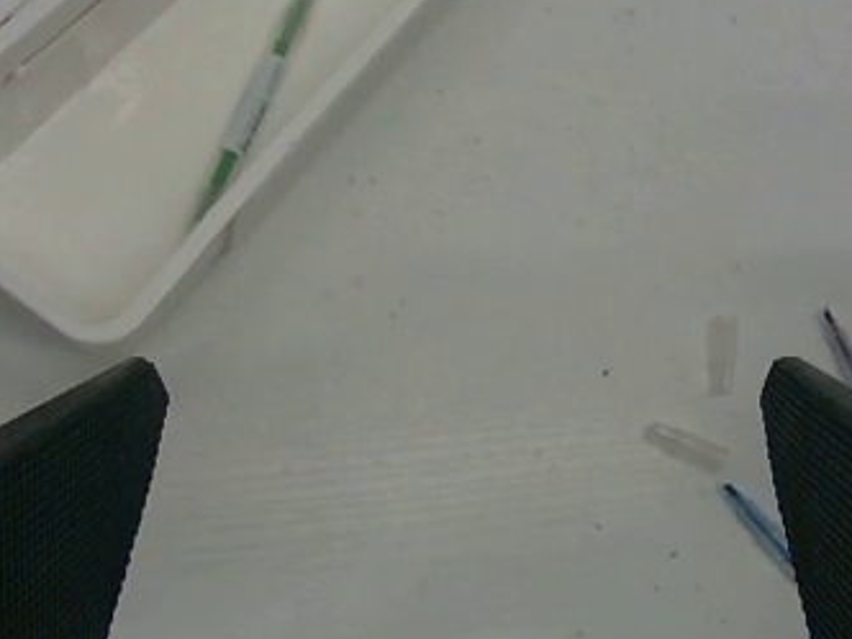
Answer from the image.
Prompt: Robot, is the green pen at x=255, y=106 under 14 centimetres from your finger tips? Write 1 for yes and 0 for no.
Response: 0

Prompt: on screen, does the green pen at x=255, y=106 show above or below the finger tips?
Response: above

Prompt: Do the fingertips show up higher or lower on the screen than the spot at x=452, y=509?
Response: higher

